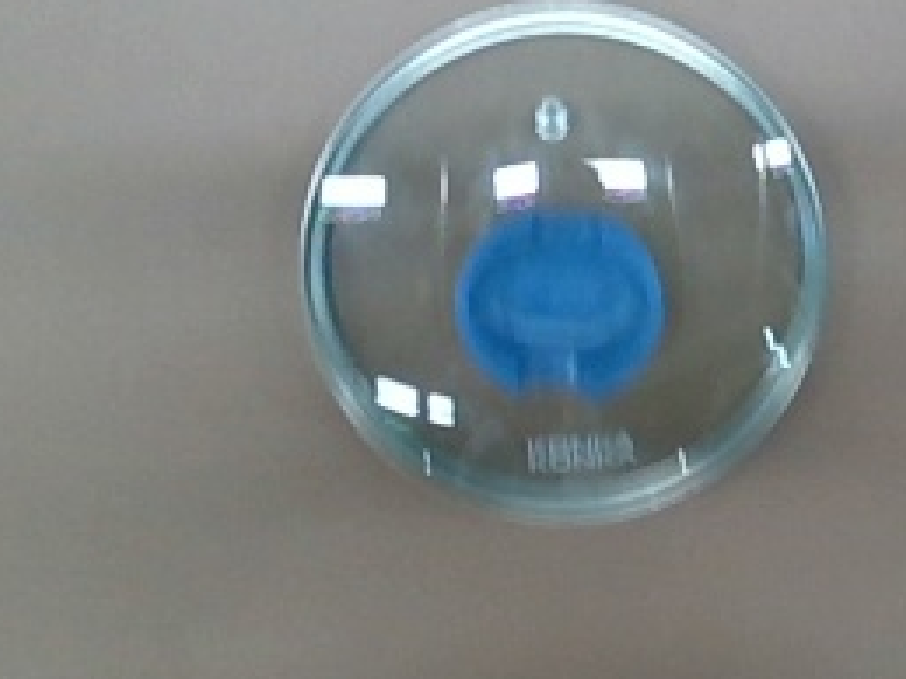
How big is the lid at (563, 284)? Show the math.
True size ≈ 17.3 cm
Opposite edges: (563, 1), (563, 519)
Size in pixels = 519 - 1 = 518 px
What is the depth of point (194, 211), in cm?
43.6
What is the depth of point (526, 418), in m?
0.452
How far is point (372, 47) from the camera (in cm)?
42.8
